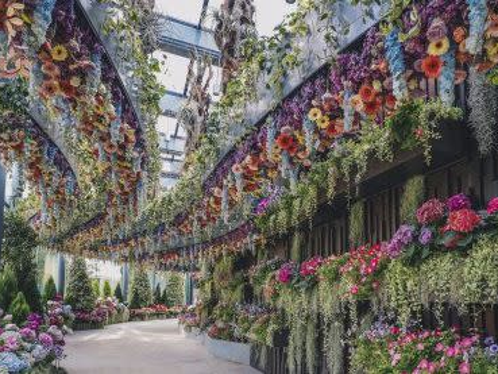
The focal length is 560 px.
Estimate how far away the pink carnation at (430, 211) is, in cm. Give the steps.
Opposite edges: (416, 211), (445, 211)
Actual size ≈ 17.9 cm
Apparent size = 445 − 416 = 29 px
Depth = focal length × actual size / apparent size = 560 × 17.9 / 29 = 345.7 cm
